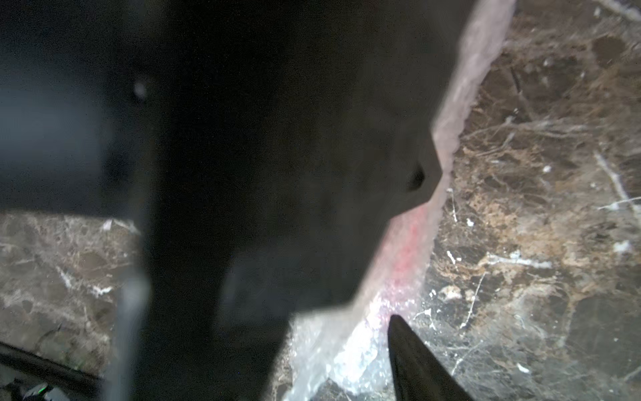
Q1. what is distance of the spot at column 488, row 97 to the camera
Report lengths in millimetres. Reply in plain English.
A1. 151 millimeters.

Q2. what is distance of the spot at column 409, row 319 to the camera
Report lengths in millimetres. Reply in plain English.
A2. 184 millimeters.

Q3. what is distance of the spot at column 557, row 159 to the camera
Report lengths in millimetres. Reply in plain English.
A3. 149 millimeters.

Q4. what is distance of the spot at column 571, row 314 to the camera
Report lengths in millimetres. Reply in plain English.
A4. 161 millimeters.

Q5. what is distance of the spot at column 475, row 355 to the camera
Report lengths in millimetres. Reply in plain English.
A5. 178 millimeters.

Q6. what is distance of the spot at column 481, row 300 to the camera
Report lengths in millimetres. Reply in plain English.
A6. 171 millimeters.

Q7. In this picture, how far from the camera is the spot at column 500, row 221 in millimetres? Reply in plain English.
A7. Approximately 161 millimeters.

Q8. how far the spot at column 409, row 319 from the spot at column 488, row 97
Report lengths in millimetres. Reply in plain English.
A8. About 164 millimeters.

